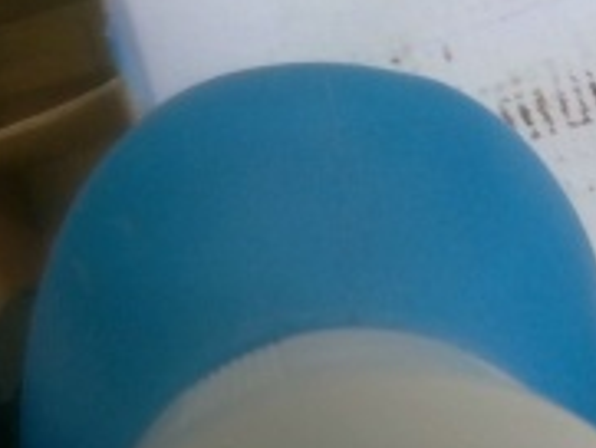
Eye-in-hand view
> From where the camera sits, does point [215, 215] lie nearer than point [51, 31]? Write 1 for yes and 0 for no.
1
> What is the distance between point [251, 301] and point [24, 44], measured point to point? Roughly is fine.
approx. 0.41 m
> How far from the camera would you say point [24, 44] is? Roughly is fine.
approx. 0.43 m
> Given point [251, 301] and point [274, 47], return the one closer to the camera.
point [251, 301]
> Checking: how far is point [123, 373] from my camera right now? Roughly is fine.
approx. 0.08 m
